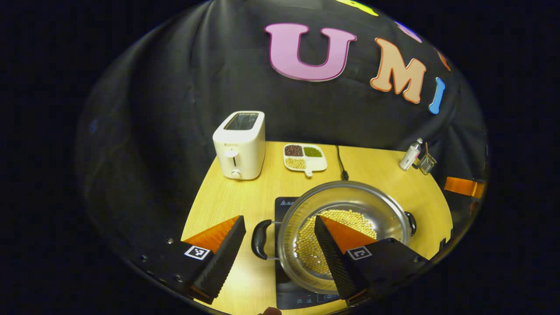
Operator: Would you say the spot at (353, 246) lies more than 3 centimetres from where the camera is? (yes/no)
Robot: Yes.
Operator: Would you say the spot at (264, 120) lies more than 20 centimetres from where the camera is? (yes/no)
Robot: Yes.
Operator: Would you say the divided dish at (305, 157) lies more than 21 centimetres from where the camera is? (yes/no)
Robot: Yes.
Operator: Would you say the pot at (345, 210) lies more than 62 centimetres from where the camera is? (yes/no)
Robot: No.
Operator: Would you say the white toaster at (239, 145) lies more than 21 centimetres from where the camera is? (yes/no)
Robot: Yes.
